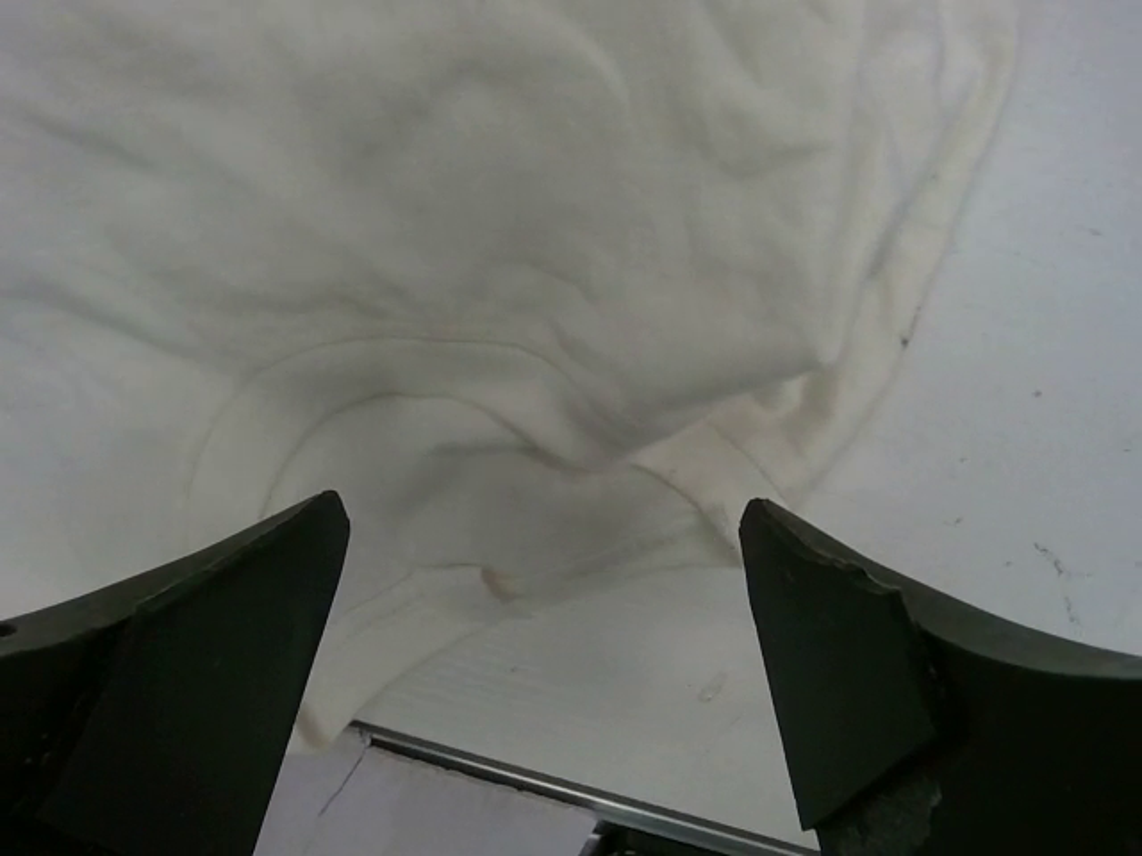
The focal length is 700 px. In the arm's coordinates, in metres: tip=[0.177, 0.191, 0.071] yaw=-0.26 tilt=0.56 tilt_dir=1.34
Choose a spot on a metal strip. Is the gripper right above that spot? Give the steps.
Metal strip: at (536, 776)
Where the gripper would land: (554, 433)
Gap right in the image ≈ -0.007 m
Gap up in the image ≈ -0.135 m
Image right, in the arm's axes = (cos(yaw), sin(yaw)) = (cos(-0.26), sin(-0.26)) = (0.966, -0.257)
Image up, in the arm's axes = (-sin(yaw), cos(yaw)) = (0.257, 0.966)
Move = gap right × image right + gap up × image up = -0.007 × (0.966, -0.257) + (-0.135) × (0.257, 0.966) = (-0.041, -0.129) m
Goal = tip + move = (0.177, 0.191) + (-0.041, -0.129) = (0.136, 0.062) m
Distance to move = √((-0.041)² + (-0.129)²) = 0.135 m
Lined up (within 0.02 m)? 0.135 ≥ 0.02, so no
